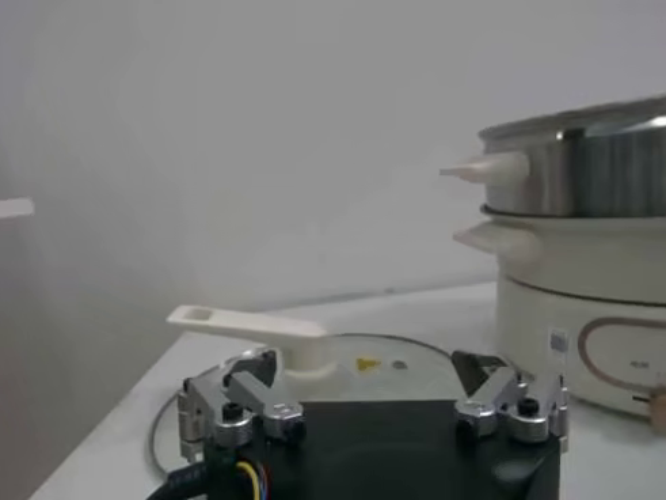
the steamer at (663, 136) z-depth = 26 cm
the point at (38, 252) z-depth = 72 cm
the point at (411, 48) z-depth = 67 cm
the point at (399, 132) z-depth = 69 cm
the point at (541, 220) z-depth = 32 cm
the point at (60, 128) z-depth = 68 cm
